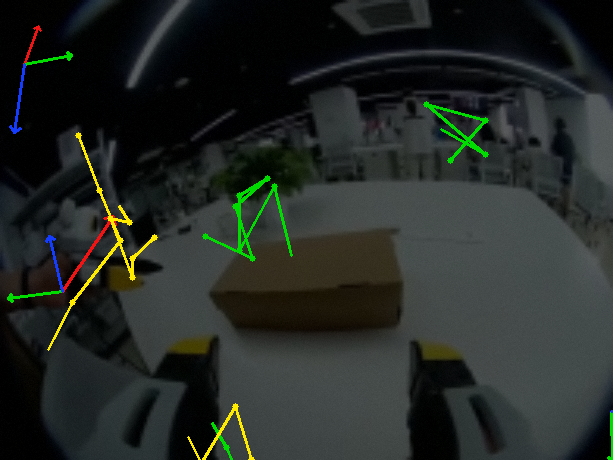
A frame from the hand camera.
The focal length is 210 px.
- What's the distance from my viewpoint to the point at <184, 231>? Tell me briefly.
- Maybe 111 cm.
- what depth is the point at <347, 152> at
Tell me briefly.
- About 320 cm.
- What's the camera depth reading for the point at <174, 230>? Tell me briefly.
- Around 127 cm.
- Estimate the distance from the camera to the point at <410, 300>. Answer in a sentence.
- It's about 30 cm away.
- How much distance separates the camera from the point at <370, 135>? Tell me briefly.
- 538 cm.
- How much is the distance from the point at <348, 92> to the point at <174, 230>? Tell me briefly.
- 572 cm or so.
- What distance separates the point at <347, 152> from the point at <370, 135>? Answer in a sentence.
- The distance is about 286 cm.
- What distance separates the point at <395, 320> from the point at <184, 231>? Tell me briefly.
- About 122 cm apart.
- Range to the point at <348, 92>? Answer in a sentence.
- That's 488 cm.
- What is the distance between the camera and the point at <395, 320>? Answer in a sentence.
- It's roughly 26 cm from the lens.
